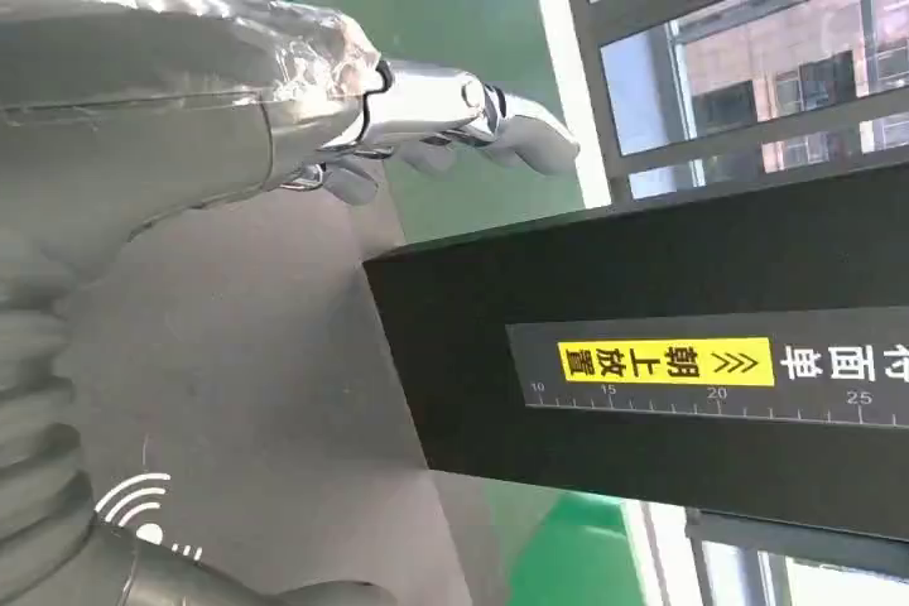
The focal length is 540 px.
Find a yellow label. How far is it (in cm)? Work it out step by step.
Pixel: (663, 360)
Opposite edges: (561, 361), (772, 361)
Span in pixels = 772 - 561 = 211 px
Real span ≈ 8.5 cm
Depth = focal length × real span / span in pixels = 540 × 8.5 / 211 = 21.8 cm
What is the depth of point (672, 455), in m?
0.233
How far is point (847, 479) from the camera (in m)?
0.194
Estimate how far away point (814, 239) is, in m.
0.175
